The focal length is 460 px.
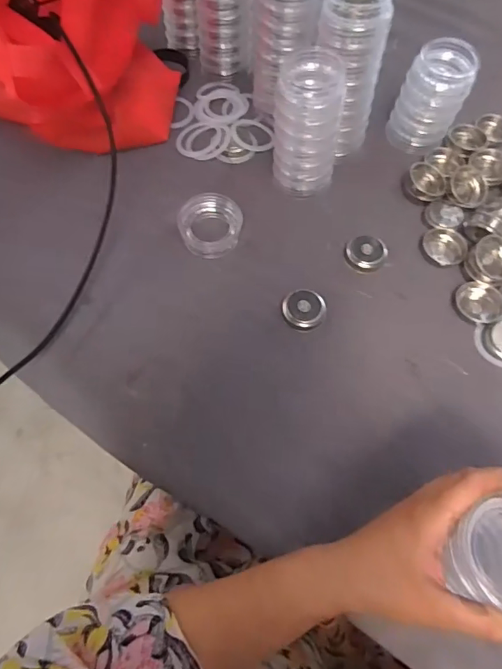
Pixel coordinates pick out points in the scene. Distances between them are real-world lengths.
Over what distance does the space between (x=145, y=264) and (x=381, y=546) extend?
0.339 m

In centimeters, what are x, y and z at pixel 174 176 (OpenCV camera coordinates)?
(-9.4, -19.5, 54.2)

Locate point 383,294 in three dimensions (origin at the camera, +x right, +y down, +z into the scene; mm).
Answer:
(139, -46, 497)

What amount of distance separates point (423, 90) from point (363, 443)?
1.287ft

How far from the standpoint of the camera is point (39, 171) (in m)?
0.540

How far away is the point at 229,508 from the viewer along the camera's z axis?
41.9cm

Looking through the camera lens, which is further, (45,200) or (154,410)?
(45,200)

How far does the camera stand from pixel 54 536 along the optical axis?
1116 mm

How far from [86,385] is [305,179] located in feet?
1.064

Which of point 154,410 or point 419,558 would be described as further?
point 154,410

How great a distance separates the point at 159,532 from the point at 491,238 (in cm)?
45.7

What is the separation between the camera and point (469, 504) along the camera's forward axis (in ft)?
0.982

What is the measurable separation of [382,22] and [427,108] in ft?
0.443

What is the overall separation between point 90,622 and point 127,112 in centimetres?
50.5

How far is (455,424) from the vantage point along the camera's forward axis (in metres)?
0.440

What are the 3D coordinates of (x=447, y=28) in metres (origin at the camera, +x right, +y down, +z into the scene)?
(0.312, -0.493, 0.717)

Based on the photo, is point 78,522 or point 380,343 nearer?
point 380,343

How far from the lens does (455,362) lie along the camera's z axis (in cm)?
46.7

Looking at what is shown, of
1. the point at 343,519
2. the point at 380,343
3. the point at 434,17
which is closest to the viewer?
the point at 343,519

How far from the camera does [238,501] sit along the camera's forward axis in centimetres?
42.0

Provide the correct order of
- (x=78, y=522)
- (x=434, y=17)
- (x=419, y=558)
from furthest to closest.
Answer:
1. (x=78, y=522)
2. (x=434, y=17)
3. (x=419, y=558)

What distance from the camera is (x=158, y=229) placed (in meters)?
0.509

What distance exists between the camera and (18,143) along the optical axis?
54.4 centimetres
